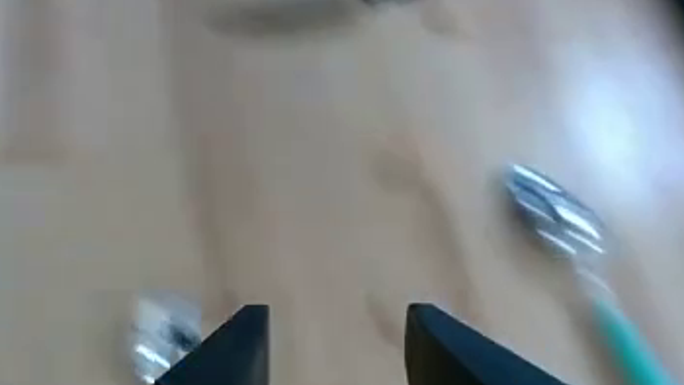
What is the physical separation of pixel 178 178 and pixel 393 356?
0.393 ft

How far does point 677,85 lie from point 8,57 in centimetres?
39.7

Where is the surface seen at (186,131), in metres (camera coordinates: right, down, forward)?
(-0.071, -0.027, 0.287)

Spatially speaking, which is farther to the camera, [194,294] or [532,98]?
[532,98]

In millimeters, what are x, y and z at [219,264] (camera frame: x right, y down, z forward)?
(-51, 30, 262)

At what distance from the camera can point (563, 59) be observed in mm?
406

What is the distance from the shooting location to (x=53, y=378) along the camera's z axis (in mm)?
218

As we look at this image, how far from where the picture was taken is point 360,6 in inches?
14.42

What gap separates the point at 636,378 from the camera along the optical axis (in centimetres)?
30.3

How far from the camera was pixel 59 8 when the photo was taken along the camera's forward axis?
11.66 inches

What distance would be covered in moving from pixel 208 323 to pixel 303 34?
0.549 ft

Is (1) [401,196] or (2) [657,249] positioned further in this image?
(2) [657,249]

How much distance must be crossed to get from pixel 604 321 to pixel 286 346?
0.16 metres

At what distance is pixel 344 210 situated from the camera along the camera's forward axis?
0.30m

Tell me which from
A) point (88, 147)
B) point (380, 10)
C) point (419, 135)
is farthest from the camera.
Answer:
point (380, 10)

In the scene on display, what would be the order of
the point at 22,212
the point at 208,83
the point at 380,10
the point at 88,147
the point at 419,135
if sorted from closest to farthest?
the point at 22,212, the point at 88,147, the point at 208,83, the point at 419,135, the point at 380,10

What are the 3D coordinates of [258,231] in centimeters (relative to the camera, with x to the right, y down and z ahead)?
(-3.7, 1.7, 27.6)

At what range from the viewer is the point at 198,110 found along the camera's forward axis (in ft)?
0.97

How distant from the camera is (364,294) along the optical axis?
0.28 metres

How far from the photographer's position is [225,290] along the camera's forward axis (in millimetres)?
257

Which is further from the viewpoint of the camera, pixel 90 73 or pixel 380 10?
pixel 380 10

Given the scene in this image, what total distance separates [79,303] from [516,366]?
195 millimetres

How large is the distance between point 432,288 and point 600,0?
0.27 m
